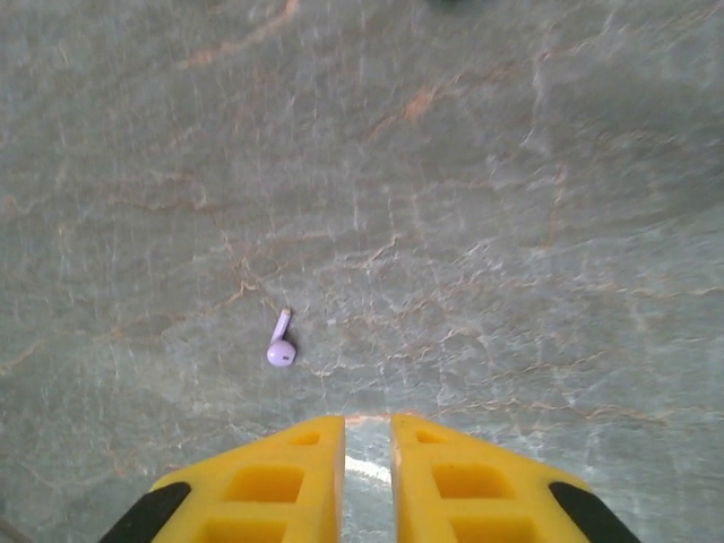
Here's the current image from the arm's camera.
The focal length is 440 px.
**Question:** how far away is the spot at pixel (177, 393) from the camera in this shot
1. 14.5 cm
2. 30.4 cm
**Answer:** 2. 30.4 cm

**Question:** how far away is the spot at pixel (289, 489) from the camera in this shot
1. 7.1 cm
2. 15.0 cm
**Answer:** 1. 7.1 cm

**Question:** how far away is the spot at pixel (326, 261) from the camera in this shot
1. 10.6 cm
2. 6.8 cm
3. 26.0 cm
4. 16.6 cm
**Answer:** 3. 26.0 cm

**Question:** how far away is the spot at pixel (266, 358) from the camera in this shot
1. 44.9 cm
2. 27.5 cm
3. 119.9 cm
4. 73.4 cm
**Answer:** 2. 27.5 cm

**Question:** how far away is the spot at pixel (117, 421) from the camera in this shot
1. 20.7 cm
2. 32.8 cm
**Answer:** 2. 32.8 cm

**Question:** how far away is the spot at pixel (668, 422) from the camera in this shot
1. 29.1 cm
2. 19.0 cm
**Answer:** 2. 19.0 cm

